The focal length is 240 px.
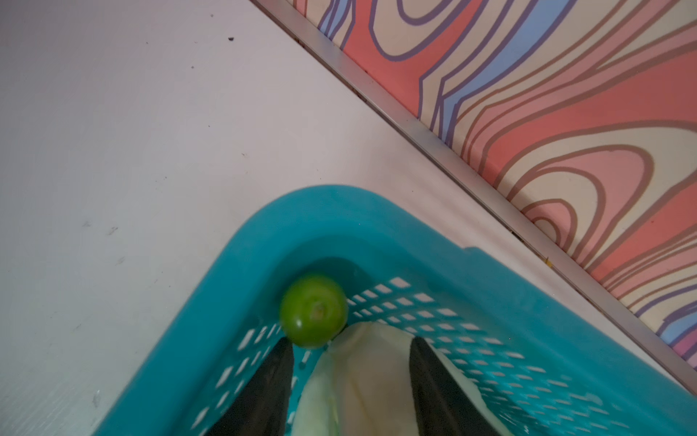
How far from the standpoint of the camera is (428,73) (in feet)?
0.656

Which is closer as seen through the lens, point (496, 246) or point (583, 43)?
point (583, 43)

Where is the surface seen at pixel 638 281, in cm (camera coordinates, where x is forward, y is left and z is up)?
(22.1, -26.1, -5.7)

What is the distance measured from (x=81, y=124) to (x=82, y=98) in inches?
0.71

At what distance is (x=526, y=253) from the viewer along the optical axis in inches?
8.36

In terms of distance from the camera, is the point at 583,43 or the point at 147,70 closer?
the point at 583,43

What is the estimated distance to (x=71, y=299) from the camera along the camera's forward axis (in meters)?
0.136

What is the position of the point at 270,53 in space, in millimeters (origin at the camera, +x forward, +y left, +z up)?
(198, 65, 122)

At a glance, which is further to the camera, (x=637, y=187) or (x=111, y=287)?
(x=637, y=187)

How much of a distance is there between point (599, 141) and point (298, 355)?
9.13 inches

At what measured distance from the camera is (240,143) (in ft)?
0.578

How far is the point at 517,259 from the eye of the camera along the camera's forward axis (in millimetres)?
209

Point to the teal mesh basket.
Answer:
(264, 241)

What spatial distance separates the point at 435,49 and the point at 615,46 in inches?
3.94

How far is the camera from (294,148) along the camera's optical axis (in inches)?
7.29

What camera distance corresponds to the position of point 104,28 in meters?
0.172

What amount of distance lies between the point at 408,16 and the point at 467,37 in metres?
0.045

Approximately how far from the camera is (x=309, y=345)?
4.24 inches
